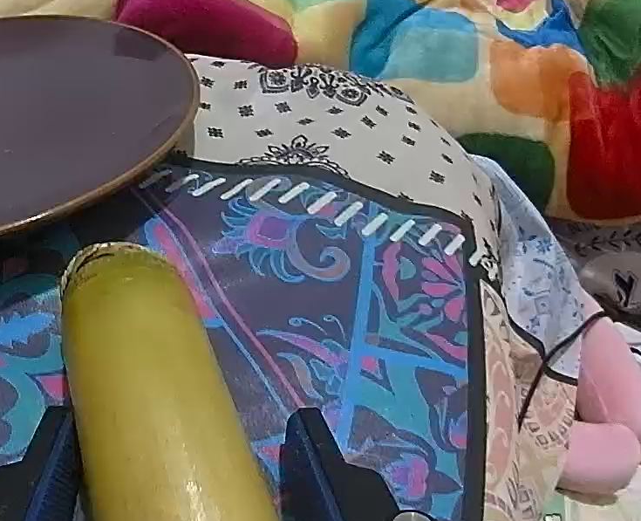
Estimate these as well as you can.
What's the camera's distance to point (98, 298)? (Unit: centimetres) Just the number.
10.9
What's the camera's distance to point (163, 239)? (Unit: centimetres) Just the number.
16.1
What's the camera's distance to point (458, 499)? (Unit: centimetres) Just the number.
12.2
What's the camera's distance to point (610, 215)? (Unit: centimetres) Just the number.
44.5
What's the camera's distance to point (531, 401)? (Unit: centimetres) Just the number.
34.3
